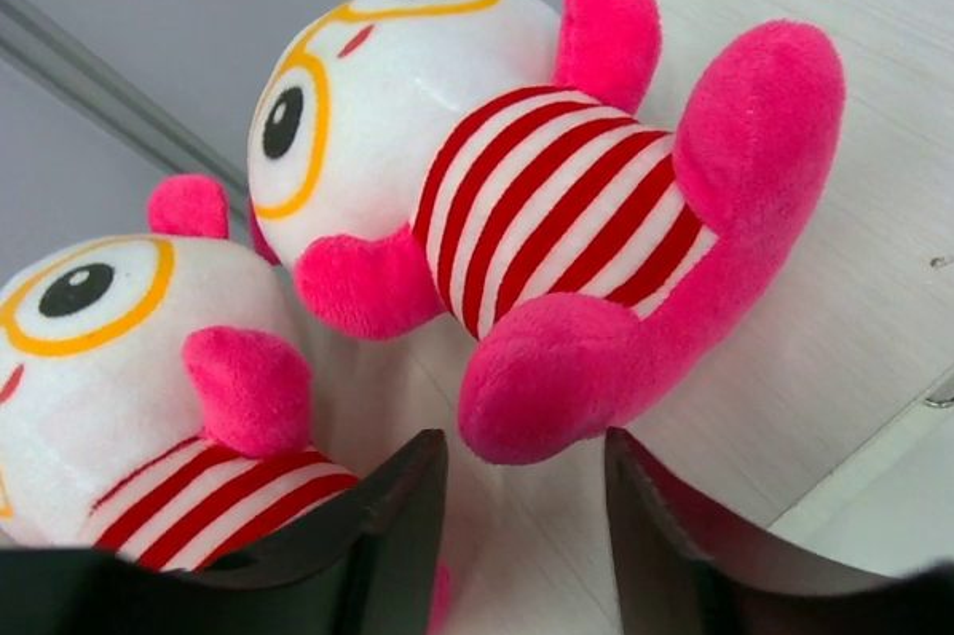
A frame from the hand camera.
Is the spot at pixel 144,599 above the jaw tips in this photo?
No.

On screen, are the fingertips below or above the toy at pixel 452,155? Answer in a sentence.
In the frame, the fingertips are below the toy at pixel 452,155.

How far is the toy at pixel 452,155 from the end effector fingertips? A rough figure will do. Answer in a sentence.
The gap from the gripper tips to the toy at pixel 452,155 is around 77 mm.

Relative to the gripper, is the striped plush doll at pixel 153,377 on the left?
Yes

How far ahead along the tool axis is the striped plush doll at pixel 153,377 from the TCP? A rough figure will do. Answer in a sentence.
Projected onto the approach axis, the distance from the fingertips to the striped plush doll at pixel 153,377 comes to 23 mm.

